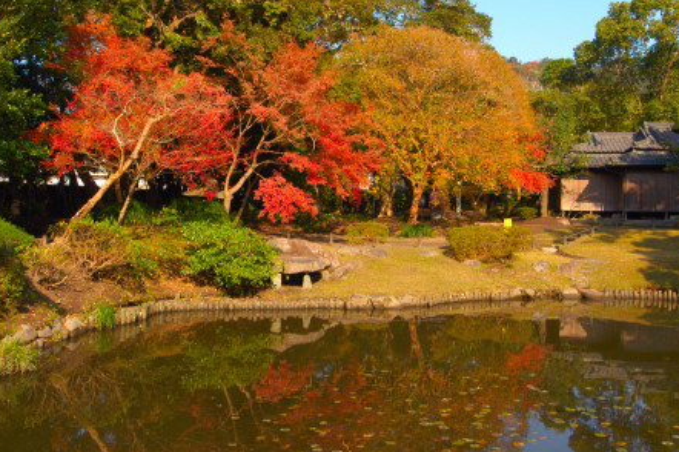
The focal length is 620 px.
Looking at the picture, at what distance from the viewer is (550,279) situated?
20.4 m

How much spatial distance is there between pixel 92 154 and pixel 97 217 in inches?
116

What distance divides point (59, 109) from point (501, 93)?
1792cm

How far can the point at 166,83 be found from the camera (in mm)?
18178

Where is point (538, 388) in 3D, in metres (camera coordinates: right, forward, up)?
(3.44, 10.70, -2.79)

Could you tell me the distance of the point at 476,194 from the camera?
37948mm

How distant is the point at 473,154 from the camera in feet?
86.3

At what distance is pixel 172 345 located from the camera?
13864mm

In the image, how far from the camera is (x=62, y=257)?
595 inches

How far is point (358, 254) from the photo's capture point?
21590 mm

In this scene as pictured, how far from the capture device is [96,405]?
9.95 m

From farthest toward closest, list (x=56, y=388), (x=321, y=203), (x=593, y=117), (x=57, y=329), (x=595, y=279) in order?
1. (x=593, y=117)
2. (x=321, y=203)
3. (x=595, y=279)
4. (x=57, y=329)
5. (x=56, y=388)

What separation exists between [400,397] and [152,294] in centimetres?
955

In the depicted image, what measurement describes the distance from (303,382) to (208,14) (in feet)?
50.7

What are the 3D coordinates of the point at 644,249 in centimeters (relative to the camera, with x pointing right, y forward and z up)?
(1170, 2323, -92)

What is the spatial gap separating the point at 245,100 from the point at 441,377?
13.4 m

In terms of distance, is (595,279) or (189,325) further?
(595,279)

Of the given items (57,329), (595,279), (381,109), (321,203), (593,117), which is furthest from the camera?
(593,117)

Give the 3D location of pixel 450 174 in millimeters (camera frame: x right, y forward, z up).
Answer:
(4703, 25889, 2170)

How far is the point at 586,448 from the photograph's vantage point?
8.09m

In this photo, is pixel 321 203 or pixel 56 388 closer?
pixel 56 388

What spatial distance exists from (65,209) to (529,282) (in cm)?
1826

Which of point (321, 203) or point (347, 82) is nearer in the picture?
point (347, 82)
